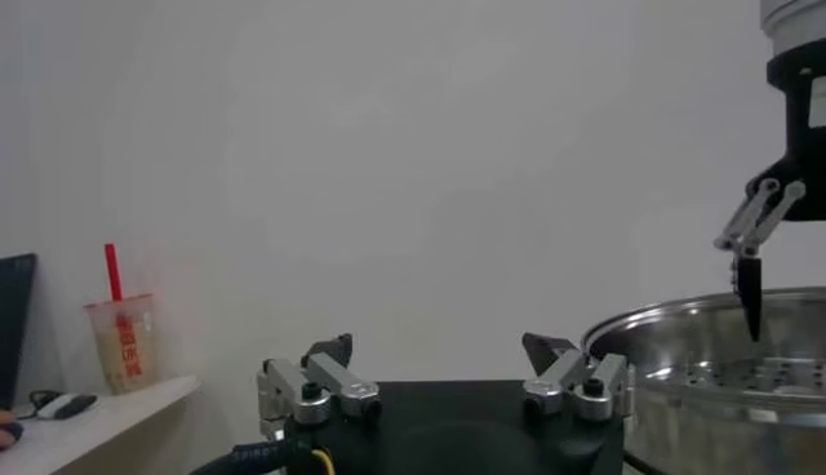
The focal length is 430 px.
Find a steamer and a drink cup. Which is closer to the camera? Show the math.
Steamer: pixel (723, 338), depth ≈ 45.0 cm
Drink cup: pixel (123, 338), depth ≈ 63.4 cm
Compare the depths: 45.0 < 63.4
Closer: steamer
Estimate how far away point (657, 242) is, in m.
0.62
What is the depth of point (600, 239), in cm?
63.1
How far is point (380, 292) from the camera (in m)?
0.66
